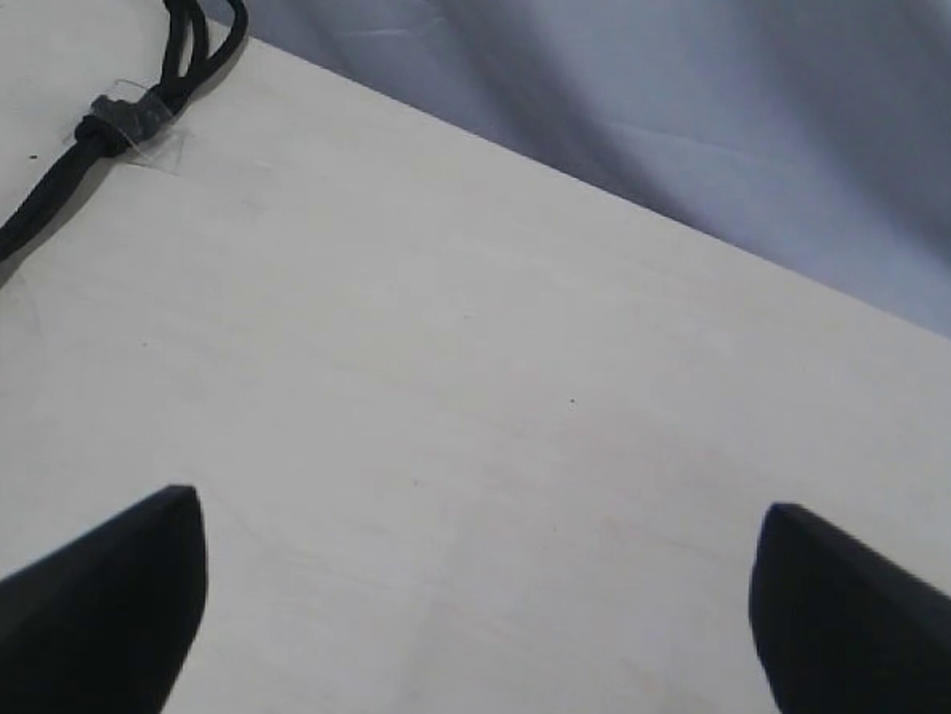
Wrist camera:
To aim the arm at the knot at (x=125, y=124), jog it 16.7 cm to the left and 4.1 cm up.
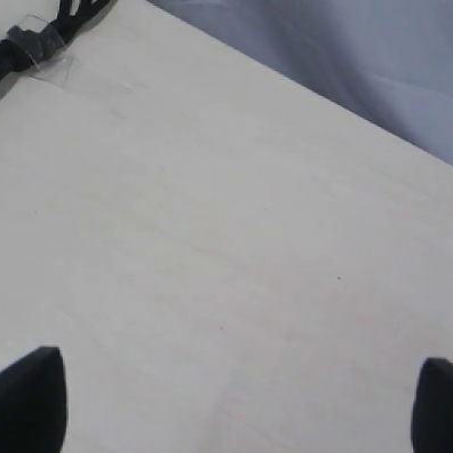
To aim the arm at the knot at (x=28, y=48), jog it 13.5 cm to the left and 6.8 cm up.
